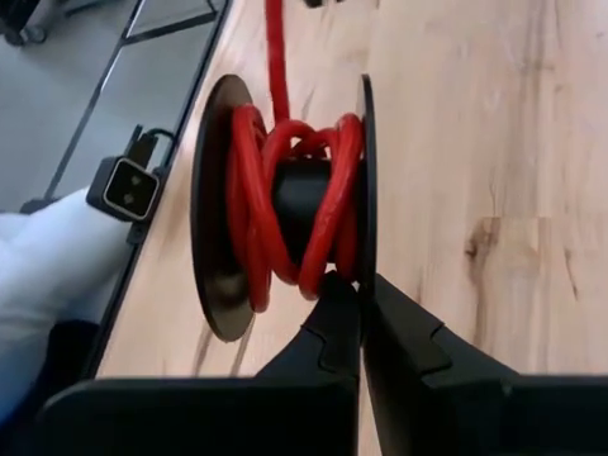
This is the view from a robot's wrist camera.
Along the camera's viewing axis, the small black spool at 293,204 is 104mm out.
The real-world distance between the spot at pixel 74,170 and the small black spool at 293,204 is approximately 2298mm.
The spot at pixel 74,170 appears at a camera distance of 2075mm.
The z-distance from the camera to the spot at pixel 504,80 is 263mm.
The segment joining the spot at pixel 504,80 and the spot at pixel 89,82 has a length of 2622mm.
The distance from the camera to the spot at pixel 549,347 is 196mm.
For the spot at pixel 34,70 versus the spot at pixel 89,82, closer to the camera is the spot at pixel 89,82.
